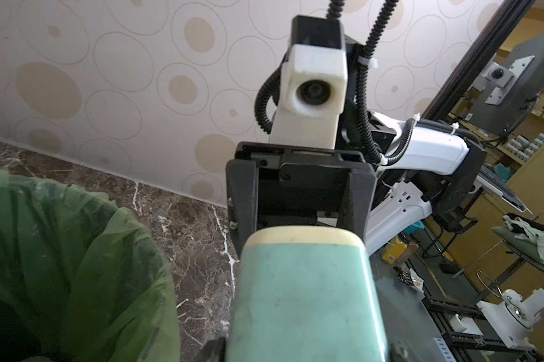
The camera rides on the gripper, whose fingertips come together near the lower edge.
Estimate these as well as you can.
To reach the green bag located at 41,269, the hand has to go left.
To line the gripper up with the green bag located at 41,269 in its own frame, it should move 22.7cm left and 7.1cm down.
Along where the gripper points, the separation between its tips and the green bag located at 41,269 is 12.2cm.
